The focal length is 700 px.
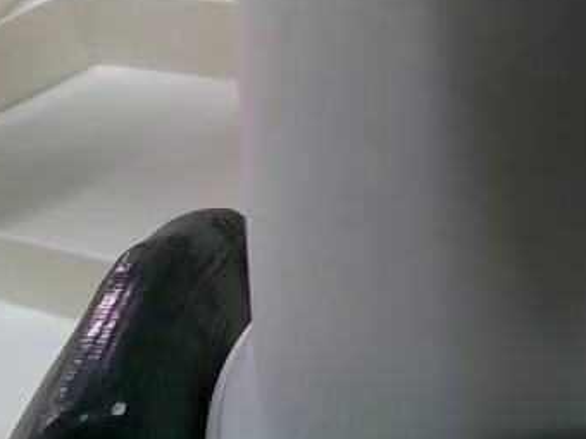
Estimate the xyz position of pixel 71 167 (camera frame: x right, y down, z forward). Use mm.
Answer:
(-66, -16, 214)

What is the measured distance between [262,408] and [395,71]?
33mm

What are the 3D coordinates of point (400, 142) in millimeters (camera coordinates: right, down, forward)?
(8, -6, 51)

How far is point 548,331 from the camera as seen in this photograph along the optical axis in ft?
0.19

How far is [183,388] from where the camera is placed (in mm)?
65

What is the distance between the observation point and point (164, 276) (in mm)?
71

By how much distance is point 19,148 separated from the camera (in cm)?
22.3

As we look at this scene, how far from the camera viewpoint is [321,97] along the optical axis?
54 millimetres

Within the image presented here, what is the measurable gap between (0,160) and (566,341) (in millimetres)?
200

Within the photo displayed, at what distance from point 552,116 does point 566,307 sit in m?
0.02

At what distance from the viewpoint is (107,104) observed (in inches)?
9.24

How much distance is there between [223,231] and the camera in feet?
0.26

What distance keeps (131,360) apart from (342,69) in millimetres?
32

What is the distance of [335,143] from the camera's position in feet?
0.18

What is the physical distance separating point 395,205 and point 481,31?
0.61 inches

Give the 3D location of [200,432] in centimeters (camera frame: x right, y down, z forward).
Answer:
(-0.8, 1.9, 6.5)

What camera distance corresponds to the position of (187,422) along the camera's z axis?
64 mm
